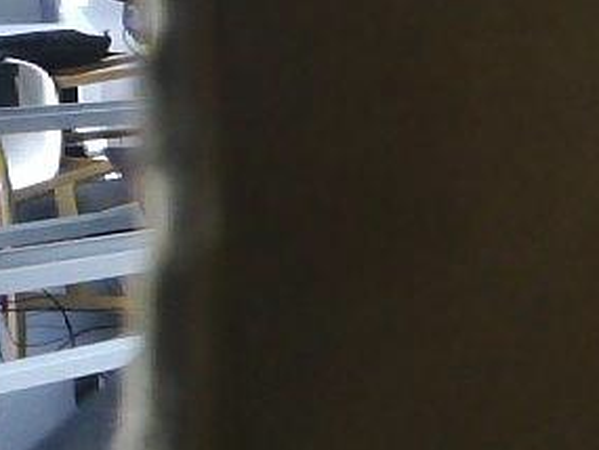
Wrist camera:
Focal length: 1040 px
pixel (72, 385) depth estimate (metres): 3.37
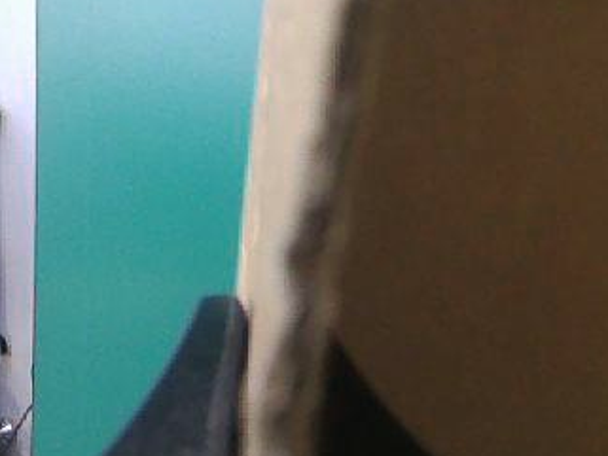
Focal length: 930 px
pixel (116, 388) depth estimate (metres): 0.54
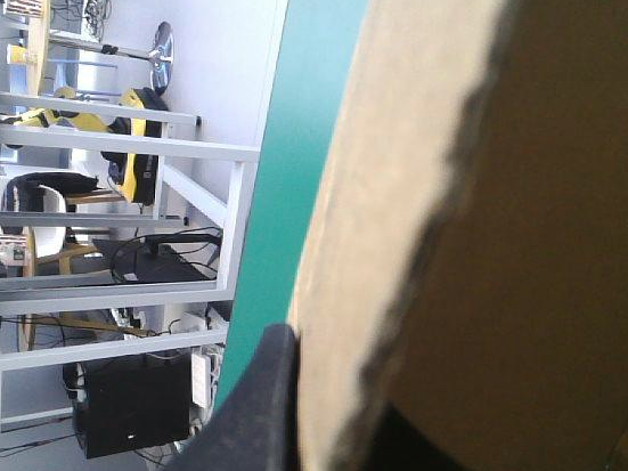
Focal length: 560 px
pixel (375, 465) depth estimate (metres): 0.07
